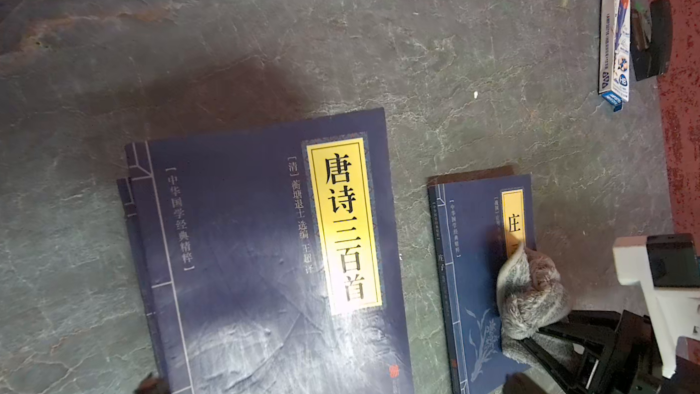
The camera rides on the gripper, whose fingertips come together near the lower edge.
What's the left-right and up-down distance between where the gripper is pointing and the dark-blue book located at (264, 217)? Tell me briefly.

Roughly 3.9cm to the left and 0.0cm up.

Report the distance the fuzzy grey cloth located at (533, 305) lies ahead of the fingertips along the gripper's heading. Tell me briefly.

15.9cm ahead.

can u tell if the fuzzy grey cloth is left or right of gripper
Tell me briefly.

Right, judging by the image.

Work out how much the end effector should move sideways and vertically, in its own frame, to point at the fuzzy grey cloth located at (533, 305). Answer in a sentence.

It's 16.9cm to the right and 11.8cm down.

